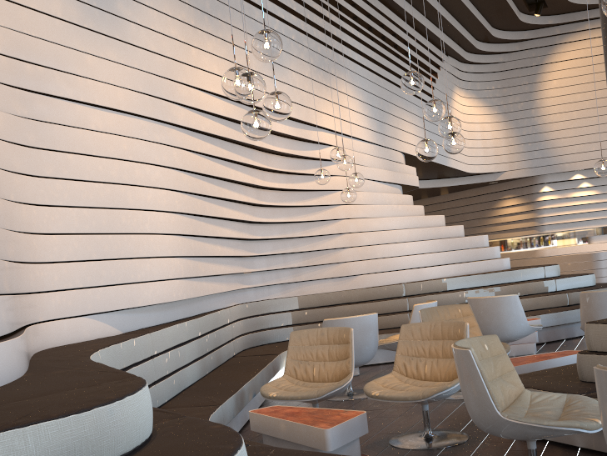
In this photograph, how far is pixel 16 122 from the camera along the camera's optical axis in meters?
4.43

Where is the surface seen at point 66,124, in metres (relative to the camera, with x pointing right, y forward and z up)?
(-1.57, 4.88, 0.68)

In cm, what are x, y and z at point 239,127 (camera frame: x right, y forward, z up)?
(-63, 721, 97)

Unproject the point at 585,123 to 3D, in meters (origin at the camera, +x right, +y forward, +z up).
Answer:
(5.99, 16.13, 2.19)

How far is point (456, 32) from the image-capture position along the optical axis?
47.8ft

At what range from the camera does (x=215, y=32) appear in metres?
6.83

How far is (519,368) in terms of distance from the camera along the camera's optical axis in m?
5.31

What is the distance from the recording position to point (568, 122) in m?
16.2

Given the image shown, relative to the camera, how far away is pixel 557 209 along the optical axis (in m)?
16.8

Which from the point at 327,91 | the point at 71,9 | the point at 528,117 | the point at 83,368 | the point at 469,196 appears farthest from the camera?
the point at 469,196

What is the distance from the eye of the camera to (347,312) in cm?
913

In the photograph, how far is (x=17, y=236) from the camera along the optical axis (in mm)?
4147

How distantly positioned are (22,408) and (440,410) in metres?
4.27

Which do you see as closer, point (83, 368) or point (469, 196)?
point (83, 368)

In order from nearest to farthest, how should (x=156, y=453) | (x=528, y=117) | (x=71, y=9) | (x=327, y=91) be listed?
(x=156, y=453), (x=71, y=9), (x=327, y=91), (x=528, y=117)

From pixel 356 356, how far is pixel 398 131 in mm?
5761

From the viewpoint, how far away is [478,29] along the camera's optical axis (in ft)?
49.7

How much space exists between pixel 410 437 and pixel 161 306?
2.27 metres

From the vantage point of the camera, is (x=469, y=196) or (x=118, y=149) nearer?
(x=118, y=149)

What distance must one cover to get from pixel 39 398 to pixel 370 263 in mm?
7422

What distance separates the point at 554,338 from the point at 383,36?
540 cm

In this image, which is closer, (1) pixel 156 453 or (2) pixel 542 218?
(1) pixel 156 453

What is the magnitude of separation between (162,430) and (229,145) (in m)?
4.90
